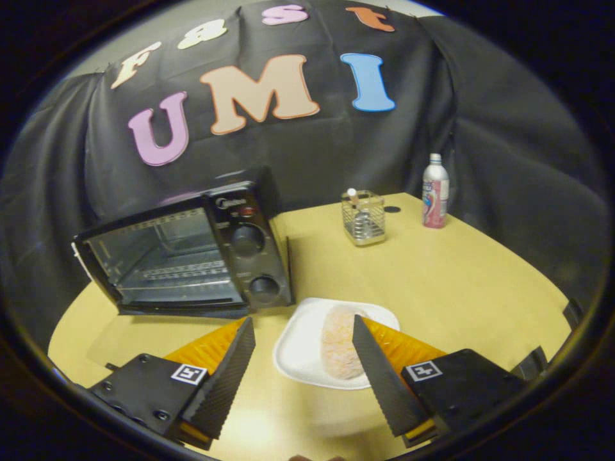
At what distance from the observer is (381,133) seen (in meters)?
0.611

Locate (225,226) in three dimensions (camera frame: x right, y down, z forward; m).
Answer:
(-0.084, -0.005, 0.205)

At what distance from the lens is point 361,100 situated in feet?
1.812

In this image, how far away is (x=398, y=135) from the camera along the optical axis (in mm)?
611

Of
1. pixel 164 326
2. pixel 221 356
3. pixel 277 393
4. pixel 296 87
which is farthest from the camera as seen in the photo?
pixel 296 87

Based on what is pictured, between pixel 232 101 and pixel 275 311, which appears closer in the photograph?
pixel 275 311

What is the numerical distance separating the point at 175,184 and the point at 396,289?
2.556ft

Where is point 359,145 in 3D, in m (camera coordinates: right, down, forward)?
(0.173, -0.328, 0.631)

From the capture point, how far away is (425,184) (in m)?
0.402

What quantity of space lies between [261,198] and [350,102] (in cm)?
59.8

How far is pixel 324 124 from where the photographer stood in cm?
59.3

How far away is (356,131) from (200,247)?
60.5cm

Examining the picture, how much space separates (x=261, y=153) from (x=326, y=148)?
209 millimetres

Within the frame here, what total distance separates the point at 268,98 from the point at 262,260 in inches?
24.05

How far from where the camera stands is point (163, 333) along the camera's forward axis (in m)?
0.238

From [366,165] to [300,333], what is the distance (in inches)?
24.72

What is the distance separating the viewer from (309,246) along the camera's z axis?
0.456 metres

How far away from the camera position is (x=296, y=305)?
291 millimetres

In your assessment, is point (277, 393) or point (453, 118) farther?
point (453, 118)

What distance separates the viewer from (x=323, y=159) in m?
0.650

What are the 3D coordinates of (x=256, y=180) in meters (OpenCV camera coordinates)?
(-0.053, -0.060, 0.209)

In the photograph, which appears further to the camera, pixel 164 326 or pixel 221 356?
pixel 164 326

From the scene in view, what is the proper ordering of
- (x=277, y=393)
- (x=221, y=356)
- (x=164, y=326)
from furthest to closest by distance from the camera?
(x=164, y=326)
(x=277, y=393)
(x=221, y=356)
